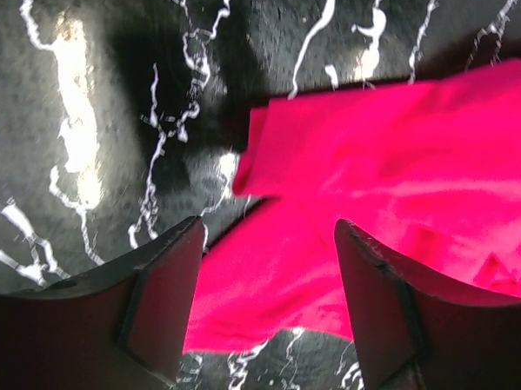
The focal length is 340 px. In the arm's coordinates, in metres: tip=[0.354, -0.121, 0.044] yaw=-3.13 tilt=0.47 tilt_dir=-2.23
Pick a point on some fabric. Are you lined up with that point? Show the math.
Fabric: at (437, 166)
Going straight down, the gripper lands at: (251, 194)
Gap right in the image ≈ 0.082 m
Gap up in the image ≈ 0.020 m
Image right, in the arm's axes = (cos(yaw), sin(yaw)) = (cos(-3.13), sin(-3.13)) = (-1.000, -0.012)
Image up, in the arm's axes = (-sin(yaw), cos(yaw)) = (0.012, -1.000)
Move = gap right × image right + gap up × image up = 0.082 × (-1.000, -0.012) + 0.020 × (0.012, -1.000) = (-0.082, -0.021) m
Goal = tip + move = (0.354, -0.121) + (-0.082, -0.021) = (0.272, -0.142) m
Length of the move = √((-0.082)² + (-0.021)²) = 0.085 m
Lined up (within 0.02 m)? 0.085 ≥ 0.02, so no
